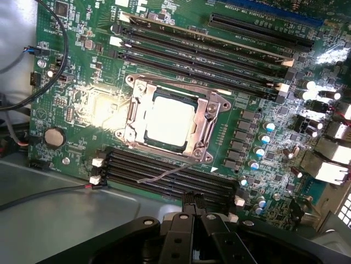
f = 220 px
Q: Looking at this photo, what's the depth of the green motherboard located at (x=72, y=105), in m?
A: 0.217
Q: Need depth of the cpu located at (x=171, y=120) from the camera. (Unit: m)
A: 0.205
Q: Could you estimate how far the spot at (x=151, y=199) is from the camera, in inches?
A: 9.4
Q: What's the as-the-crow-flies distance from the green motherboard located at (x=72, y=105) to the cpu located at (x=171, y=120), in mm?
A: 102
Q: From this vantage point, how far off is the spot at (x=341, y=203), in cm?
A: 18.6
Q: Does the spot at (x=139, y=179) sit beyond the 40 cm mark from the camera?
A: No.
